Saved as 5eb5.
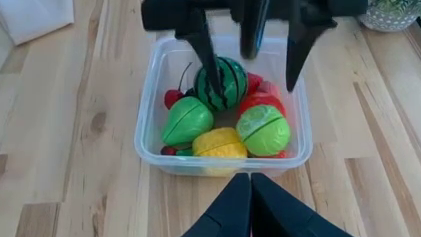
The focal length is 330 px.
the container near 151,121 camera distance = 34.8 cm
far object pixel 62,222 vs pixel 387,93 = Pixel 387,93
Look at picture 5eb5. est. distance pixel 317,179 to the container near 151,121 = 19.2 cm
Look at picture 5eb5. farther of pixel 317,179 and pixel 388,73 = Pixel 388,73
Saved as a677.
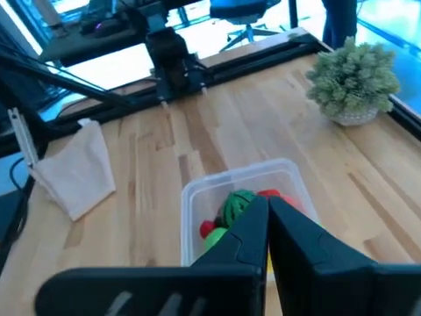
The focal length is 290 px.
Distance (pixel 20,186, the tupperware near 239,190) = 52.5 cm
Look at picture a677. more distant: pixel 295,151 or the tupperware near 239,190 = Pixel 295,151
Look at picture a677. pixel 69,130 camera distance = 77.1 cm
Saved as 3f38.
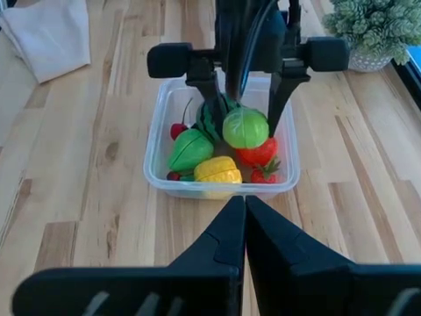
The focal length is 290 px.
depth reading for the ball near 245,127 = 32.0 cm
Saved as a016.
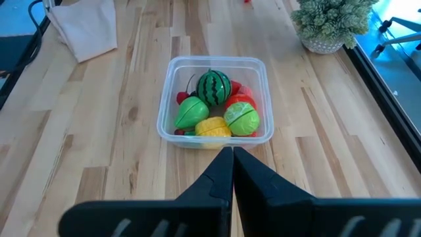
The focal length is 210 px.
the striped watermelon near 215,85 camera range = 36.9 cm
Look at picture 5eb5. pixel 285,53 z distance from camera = 38.8 cm
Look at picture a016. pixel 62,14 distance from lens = 55.3 cm
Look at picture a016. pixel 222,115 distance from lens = 39.3 cm
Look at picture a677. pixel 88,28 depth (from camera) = 116.8 cm
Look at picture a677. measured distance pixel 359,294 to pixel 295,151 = 48.7 cm
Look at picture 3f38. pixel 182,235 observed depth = 33.4 cm
